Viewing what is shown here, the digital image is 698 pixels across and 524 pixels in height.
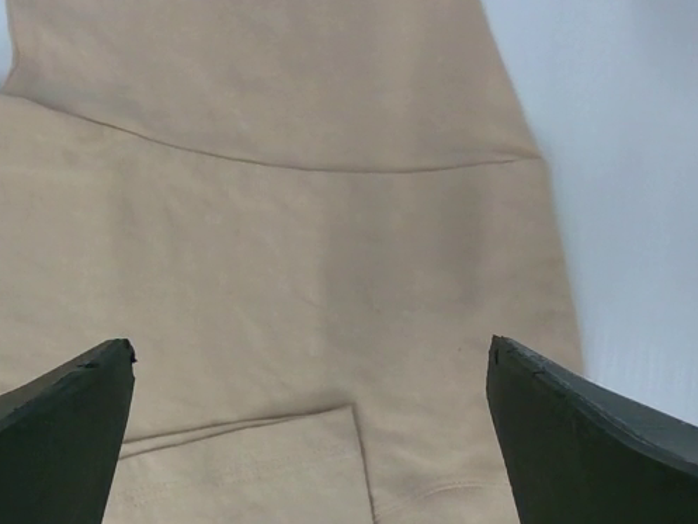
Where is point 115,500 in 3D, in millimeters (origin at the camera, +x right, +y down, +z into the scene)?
(-102, 104, 255)

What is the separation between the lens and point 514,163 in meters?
0.255

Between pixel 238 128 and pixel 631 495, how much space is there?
0.211 meters

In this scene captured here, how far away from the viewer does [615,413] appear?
97 millimetres

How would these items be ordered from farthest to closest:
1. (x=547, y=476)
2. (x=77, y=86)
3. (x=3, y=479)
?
(x=77, y=86)
(x=547, y=476)
(x=3, y=479)

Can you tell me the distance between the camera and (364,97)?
0.255 metres

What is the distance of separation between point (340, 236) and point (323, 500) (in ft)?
0.369

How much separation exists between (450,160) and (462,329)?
70mm

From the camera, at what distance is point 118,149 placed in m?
0.254

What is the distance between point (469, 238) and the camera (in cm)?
25.5

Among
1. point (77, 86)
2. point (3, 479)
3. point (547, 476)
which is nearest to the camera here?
point (3, 479)

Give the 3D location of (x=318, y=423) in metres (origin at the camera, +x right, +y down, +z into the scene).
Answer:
(-0.013, 0.068, 0.254)

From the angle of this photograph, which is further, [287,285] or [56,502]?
[287,285]

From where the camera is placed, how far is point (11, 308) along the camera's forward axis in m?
0.255

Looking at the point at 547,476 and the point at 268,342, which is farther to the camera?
the point at 268,342

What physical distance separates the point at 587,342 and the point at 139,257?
19.2cm

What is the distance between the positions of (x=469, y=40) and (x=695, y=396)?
0.175 meters

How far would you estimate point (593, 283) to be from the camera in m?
0.256

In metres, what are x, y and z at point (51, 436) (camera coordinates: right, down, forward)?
(-0.051, 0.030, 0.099)

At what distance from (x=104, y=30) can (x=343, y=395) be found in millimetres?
185

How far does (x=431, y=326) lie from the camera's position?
0.255 metres

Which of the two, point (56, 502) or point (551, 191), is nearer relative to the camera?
point (56, 502)

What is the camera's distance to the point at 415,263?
10.03 inches
